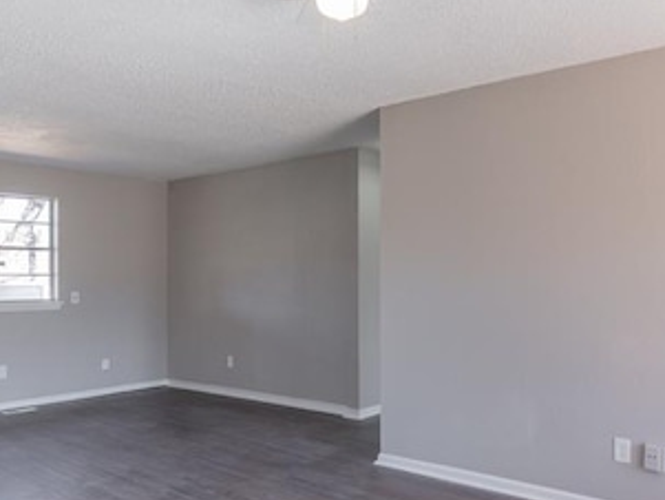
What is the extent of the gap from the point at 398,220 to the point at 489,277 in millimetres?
764

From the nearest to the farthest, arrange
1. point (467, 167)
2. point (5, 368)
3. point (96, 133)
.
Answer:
point (467, 167) → point (96, 133) → point (5, 368)

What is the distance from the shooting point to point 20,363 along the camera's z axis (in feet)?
20.8

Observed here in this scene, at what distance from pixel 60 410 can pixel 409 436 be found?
3797 mm

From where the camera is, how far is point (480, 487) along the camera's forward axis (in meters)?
3.66

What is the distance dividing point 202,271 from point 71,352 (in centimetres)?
163

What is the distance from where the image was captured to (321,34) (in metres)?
3.00

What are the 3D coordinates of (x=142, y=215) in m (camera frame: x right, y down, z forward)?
(-2.24, -0.40, 7.41)

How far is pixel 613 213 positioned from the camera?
3.25 meters

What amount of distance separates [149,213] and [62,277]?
50.3 inches

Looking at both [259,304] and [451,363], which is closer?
[451,363]

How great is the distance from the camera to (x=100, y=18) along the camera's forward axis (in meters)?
2.83

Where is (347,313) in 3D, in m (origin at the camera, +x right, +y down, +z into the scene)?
(0.15, 0.59, 5.68)

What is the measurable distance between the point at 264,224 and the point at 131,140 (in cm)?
168

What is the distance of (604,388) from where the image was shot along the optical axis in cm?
324

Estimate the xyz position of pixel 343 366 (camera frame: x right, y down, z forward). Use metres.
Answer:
(0.11, 1.08, 5.72)

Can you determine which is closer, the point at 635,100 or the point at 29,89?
the point at 635,100

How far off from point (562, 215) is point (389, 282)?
1243mm

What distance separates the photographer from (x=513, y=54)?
127 inches

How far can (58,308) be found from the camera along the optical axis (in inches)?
261

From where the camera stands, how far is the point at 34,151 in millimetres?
5745

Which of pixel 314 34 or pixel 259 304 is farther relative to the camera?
pixel 259 304

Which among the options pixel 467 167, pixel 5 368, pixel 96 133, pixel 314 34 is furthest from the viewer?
pixel 5 368
